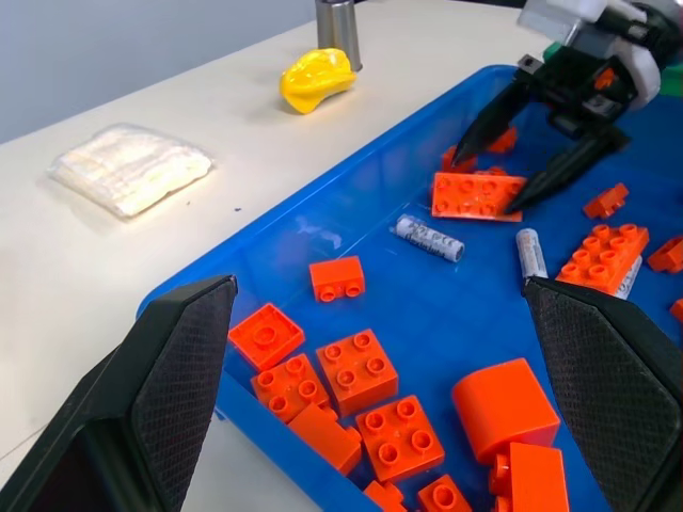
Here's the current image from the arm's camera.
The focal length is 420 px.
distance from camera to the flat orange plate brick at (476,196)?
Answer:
11.4 inches
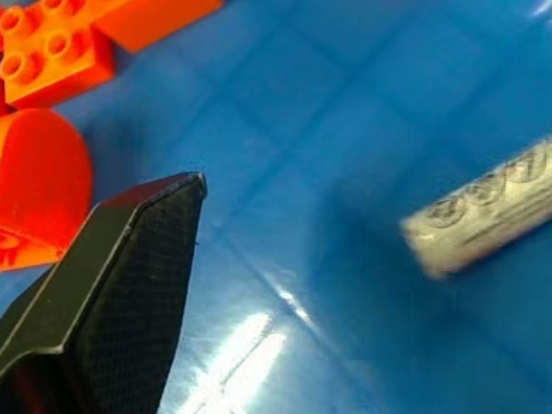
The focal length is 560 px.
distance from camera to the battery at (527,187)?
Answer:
4.1 inches
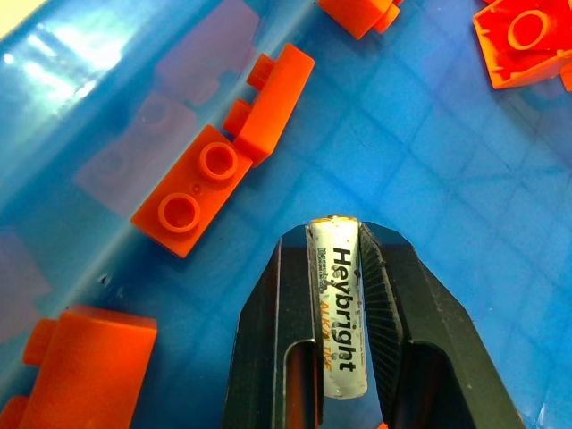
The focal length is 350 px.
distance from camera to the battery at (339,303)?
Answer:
3.7 inches
